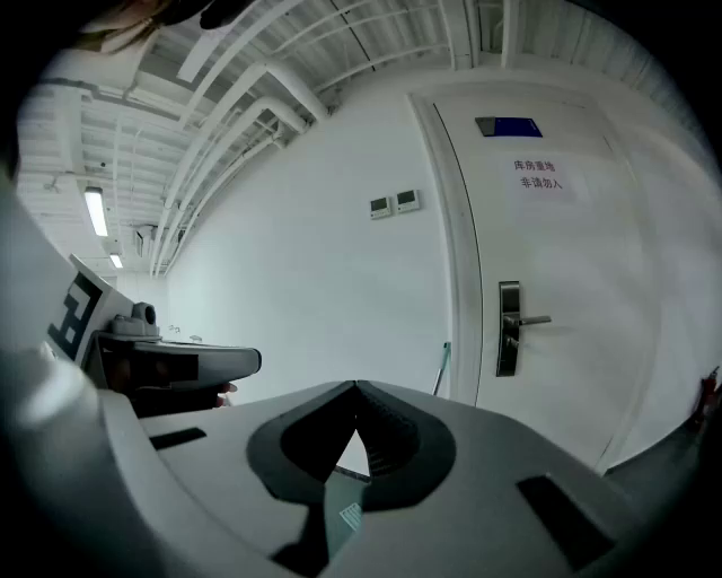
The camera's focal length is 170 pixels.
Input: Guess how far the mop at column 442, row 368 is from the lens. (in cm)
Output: 55.9 cm
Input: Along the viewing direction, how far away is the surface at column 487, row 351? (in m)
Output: 0.503 m
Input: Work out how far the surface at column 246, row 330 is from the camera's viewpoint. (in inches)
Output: 40.2 in
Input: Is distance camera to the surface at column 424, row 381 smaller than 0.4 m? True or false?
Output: False
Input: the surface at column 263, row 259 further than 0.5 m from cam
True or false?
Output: True
